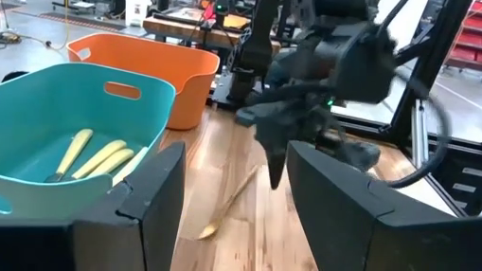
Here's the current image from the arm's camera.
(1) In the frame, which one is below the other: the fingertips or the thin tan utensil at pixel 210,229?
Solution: In the frame, the thin tan utensil at pixel 210,229 is below the fingertips.
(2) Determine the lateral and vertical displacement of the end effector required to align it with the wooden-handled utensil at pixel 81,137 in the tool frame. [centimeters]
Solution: It's 21 cm left and 16 cm down.
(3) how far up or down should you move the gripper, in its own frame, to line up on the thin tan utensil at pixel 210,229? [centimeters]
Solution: Move 21 cm down.
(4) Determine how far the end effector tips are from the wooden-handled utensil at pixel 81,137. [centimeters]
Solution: My estimate: 42 cm.
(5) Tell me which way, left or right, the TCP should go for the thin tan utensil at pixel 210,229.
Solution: My answer: left.
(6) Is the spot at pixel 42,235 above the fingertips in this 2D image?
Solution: No.
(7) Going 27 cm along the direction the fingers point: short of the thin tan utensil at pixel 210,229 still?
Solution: No
